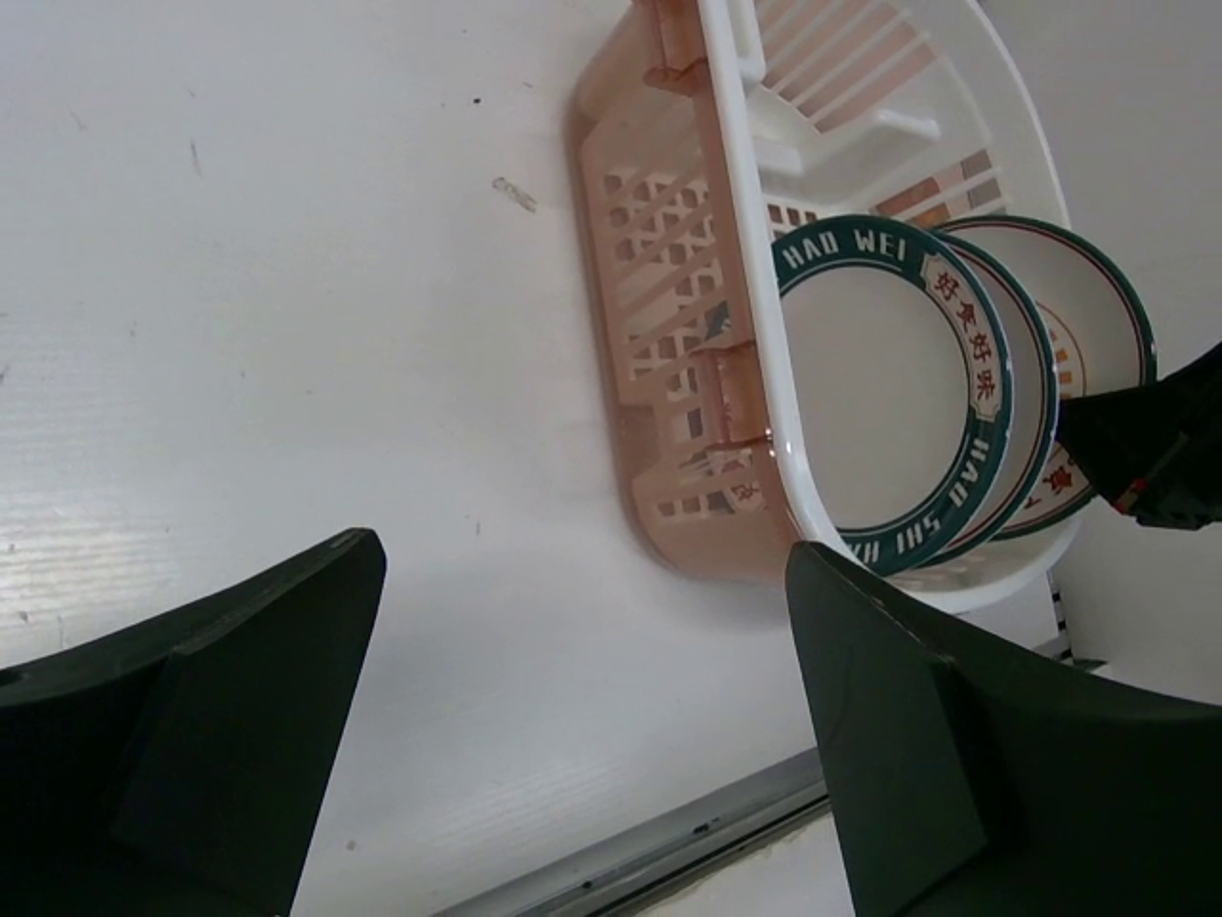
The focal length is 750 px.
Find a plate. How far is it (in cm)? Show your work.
Location: (892, 329)
Endpoints: (875, 218), (934, 555)
Apparent size = √((934 − 875)² + (555 − 218)²) = 342 px
True size ≈ 17.4 cm
Distance = focal length × true size / apparent size = 750 × 17.4 / 342 = 38.2 cm
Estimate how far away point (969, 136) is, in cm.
53.7
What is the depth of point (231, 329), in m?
0.35
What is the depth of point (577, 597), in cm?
43.5
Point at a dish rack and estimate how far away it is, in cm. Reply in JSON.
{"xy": [736, 123], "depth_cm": 33.1}
